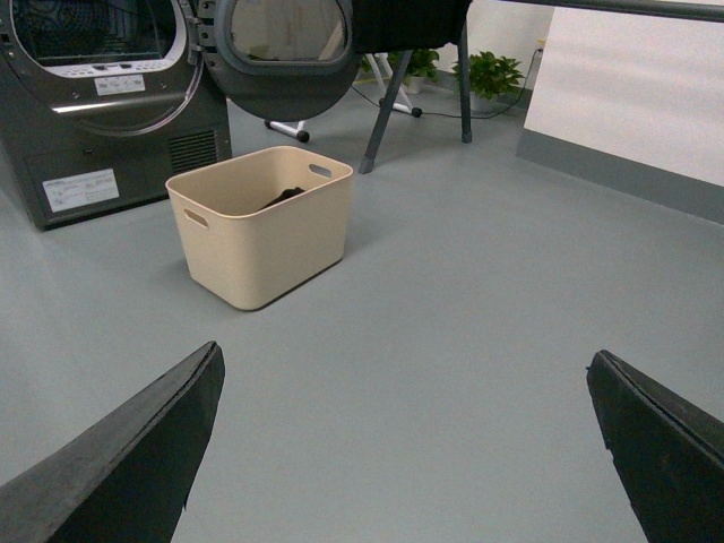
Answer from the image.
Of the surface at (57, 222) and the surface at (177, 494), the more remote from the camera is the surface at (57, 222).
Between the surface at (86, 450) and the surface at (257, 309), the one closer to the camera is the surface at (86, 450).
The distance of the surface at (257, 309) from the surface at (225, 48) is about 80.8 centimeters.
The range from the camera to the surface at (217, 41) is 129.3 centimeters.
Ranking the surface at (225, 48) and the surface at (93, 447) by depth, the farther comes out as the surface at (225, 48).
